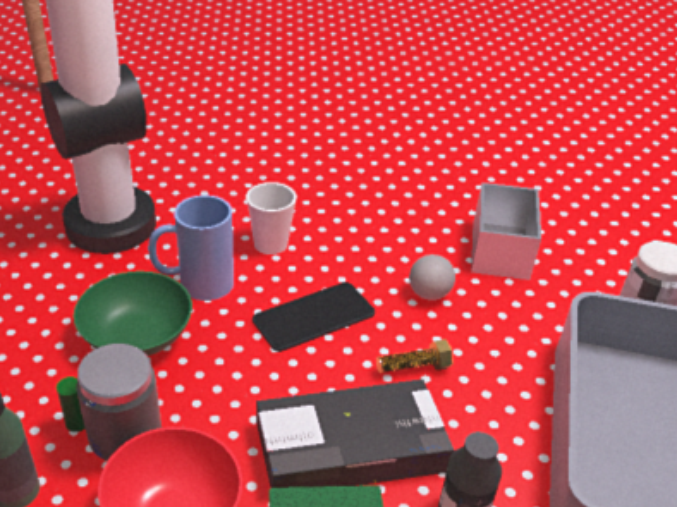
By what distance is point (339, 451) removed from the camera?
0.809m

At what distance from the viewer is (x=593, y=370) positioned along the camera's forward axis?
971mm

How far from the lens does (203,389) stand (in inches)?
35.79

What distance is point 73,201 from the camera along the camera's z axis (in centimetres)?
111.6

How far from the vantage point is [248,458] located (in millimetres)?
840

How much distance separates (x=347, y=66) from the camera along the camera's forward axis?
5.104ft

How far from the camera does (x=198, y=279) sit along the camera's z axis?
1.003 metres

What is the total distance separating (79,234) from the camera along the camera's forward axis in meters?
1.067
